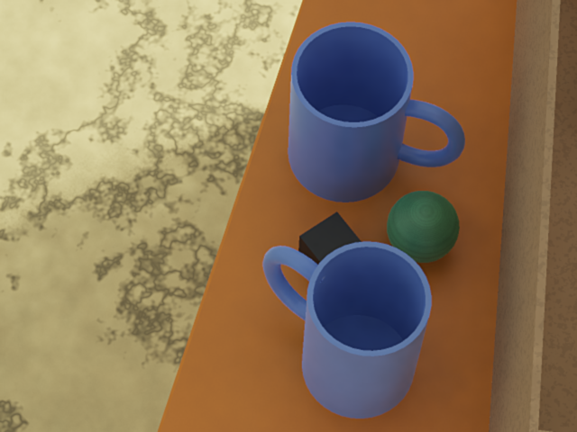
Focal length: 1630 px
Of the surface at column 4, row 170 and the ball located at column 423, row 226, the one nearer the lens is the ball located at column 423, row 226.
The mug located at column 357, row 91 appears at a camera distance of 99.9 cm.
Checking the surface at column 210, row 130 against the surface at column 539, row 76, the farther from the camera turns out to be the surface at column 210, row 130.
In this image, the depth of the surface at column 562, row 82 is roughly 102.8 cm.
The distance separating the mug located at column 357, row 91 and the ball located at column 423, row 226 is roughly 10.7 cm.
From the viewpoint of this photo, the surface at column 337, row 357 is 85.6 cm away.
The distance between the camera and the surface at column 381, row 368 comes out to 86.0 cm.
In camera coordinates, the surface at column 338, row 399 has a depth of 91.0 cm.
